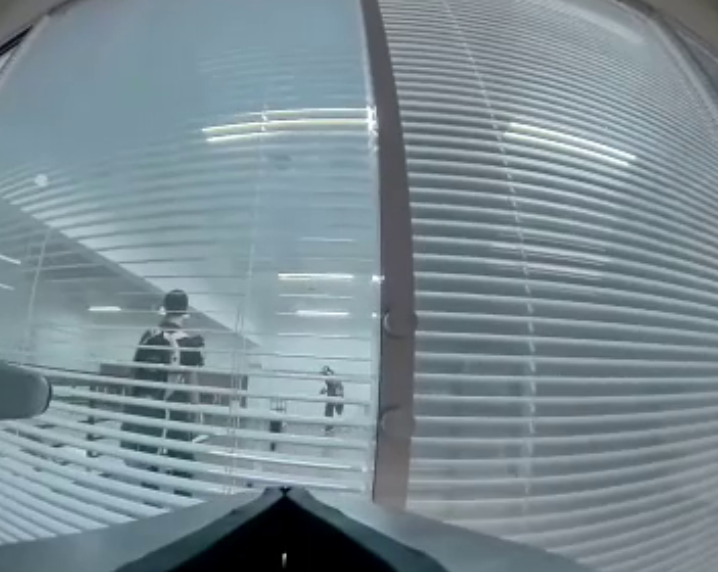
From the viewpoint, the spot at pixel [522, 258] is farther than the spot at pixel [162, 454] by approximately 0.095 meters.
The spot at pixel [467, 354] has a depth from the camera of 0.311 meters.
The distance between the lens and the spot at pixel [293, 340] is 0.312 meters.
